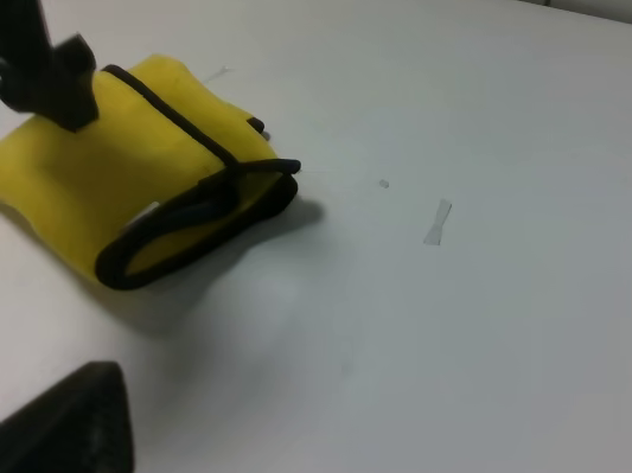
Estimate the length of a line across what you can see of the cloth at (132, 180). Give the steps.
Physical size ≈ 14.9 cm
Opposite edges: (44, 240), (237, 109)
Apparent size = √((237 − 44)² + (240 − 109)²) = 233 px
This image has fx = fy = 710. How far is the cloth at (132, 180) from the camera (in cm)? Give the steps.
Depth = focal length × physical size ÷ apparent size = 710 × 14.9 ÷ 233 = 45.4 cm
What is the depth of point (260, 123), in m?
0.532
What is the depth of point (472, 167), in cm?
51.6
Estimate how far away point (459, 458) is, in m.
0.373
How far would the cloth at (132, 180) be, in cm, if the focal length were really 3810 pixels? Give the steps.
Depth = focal length × physical size ÷ apparent size = 3810 × 14.9 ÷ 233 = 243.6 cm
